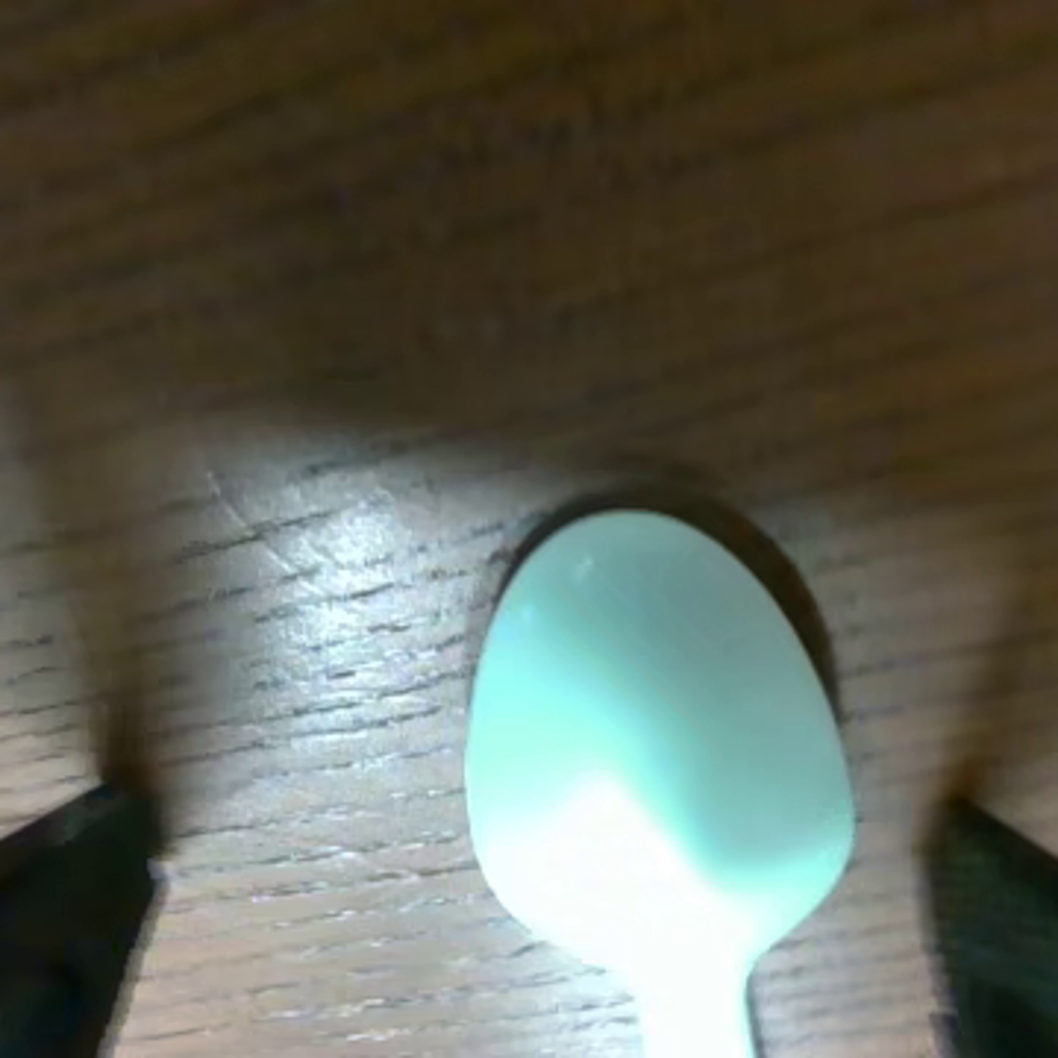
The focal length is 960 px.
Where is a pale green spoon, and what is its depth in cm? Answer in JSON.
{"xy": [656, 768], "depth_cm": 7.5}
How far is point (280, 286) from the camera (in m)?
0.068
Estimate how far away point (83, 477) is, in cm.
7.6
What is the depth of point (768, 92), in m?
0.060
